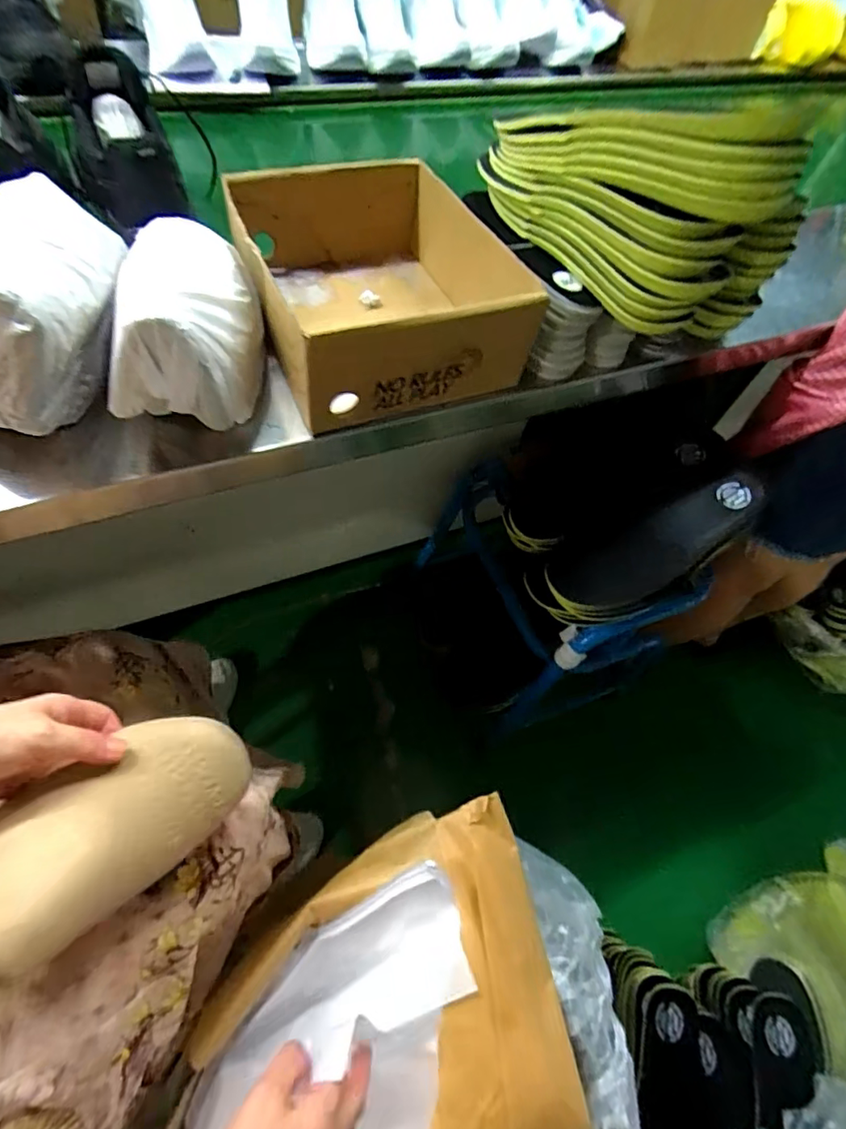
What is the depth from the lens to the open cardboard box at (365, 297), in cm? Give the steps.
Opposite edges: (274, 350), (544, 287)
True size across the line of sight ≈ 27.6 cm
Apparent size = √((544 − 274)² + (350 − 287)²) = 277 px
Focal length ≈ 510 px
Distance = focal length × true size / apparent size = 510 × 27.6 / 277 = 50.8 cm
